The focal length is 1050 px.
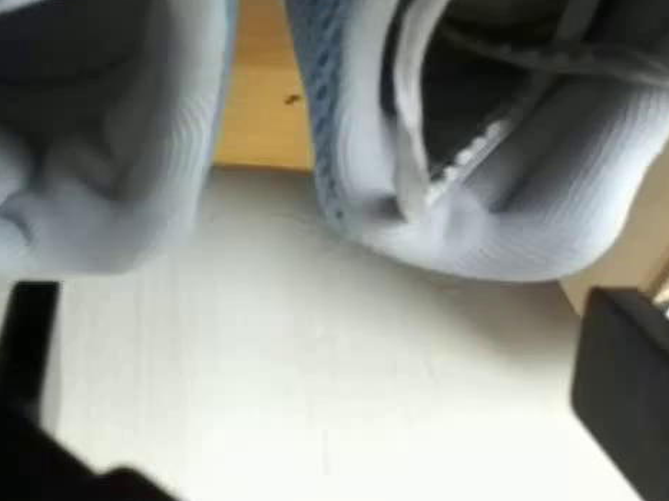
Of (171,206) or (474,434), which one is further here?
(474,434)

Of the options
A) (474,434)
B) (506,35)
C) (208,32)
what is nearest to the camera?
(208,32)

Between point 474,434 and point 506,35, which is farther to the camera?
point 474,434

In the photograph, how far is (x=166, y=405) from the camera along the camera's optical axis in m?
0.32

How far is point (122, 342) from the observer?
0.33 m

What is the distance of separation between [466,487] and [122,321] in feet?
0.38

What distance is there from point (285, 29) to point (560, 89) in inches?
3.89

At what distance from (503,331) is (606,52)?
0.575ft

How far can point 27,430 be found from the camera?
0.11 metres

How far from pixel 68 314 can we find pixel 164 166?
0.17 meters

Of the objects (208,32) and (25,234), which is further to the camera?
(25,234)

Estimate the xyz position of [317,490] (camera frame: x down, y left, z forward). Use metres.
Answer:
(0.071, 0.006, 0.318)

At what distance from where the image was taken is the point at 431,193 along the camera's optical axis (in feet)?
0.62

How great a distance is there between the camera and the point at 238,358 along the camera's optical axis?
1.096ft

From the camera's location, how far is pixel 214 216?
0.36 meters

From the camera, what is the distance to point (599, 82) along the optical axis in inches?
7.88

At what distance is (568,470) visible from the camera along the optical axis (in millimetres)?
341

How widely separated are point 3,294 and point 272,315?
3.44 inches

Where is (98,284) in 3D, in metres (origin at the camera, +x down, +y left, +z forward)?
(0.011, 0.076, 0.334)

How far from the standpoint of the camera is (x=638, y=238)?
12.14 inches

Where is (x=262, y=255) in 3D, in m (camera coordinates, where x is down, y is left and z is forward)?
(0.002, 0.025, 0.355)

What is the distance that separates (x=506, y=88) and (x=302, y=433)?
15.0 cm

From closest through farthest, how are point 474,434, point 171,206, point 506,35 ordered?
point 171,206
point 506,35
point 474,434
